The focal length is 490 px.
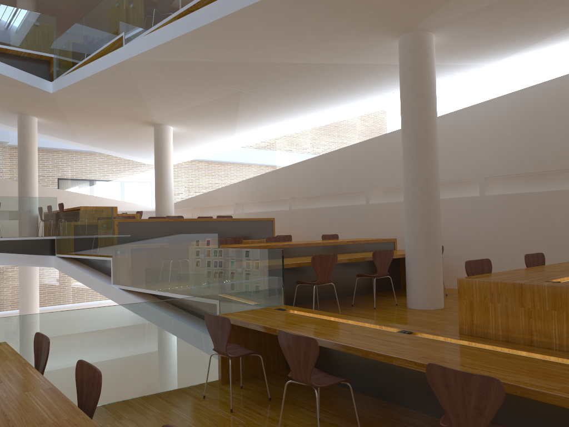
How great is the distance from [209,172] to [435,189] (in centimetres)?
864

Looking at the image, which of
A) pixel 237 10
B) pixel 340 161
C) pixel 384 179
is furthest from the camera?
pixel 340 161

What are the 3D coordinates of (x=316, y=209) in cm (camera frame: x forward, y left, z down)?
(992, -64, -8)

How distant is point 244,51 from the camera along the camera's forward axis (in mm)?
6747

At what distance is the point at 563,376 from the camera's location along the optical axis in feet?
7.84

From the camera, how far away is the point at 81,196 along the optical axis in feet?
46.8

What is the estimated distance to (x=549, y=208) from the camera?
6.41 meters

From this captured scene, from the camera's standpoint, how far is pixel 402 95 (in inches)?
233

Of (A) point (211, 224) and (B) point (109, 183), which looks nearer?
(A) point (211, 224)

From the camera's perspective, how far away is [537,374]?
2424 millimetres

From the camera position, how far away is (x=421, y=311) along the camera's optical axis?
18.3 ft

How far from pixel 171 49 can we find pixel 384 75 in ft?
10.5

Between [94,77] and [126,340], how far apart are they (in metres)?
5.81

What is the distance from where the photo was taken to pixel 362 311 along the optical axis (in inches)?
224

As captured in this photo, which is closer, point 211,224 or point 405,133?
point 405,133

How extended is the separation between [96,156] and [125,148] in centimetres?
108

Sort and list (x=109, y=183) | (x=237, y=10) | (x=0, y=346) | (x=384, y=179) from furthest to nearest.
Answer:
(x=109, y=183) > (x=384, y=179) > (x=237, y=10) > (x=0, y=346)

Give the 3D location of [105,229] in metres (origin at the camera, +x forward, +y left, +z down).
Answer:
(7.93, 2.88, 0.26)

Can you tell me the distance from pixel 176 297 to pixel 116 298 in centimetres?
170

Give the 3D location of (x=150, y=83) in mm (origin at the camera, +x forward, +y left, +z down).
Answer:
(8358, 2267, -2210)

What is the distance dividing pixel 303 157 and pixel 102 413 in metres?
7.45

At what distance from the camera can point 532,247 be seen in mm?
6579

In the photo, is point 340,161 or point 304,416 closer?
point 304,416
